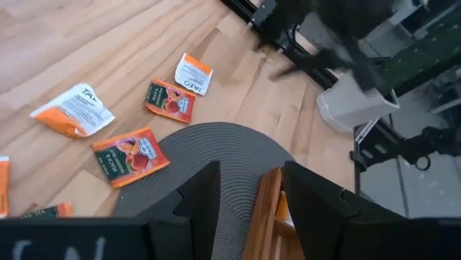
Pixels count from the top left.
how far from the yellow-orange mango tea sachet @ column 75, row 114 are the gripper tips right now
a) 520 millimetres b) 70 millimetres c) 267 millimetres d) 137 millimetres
c)

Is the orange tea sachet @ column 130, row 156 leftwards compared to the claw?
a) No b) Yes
b)

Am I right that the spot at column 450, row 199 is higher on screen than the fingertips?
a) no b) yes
a)

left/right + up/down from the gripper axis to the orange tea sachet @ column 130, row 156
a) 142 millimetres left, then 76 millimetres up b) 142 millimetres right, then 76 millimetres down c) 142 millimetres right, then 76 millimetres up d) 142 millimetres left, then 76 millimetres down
d)

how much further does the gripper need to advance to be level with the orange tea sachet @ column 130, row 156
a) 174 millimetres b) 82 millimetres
a)

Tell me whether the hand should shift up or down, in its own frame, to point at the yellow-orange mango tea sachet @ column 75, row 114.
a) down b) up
a)

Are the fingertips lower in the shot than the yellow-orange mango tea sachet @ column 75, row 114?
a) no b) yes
b)

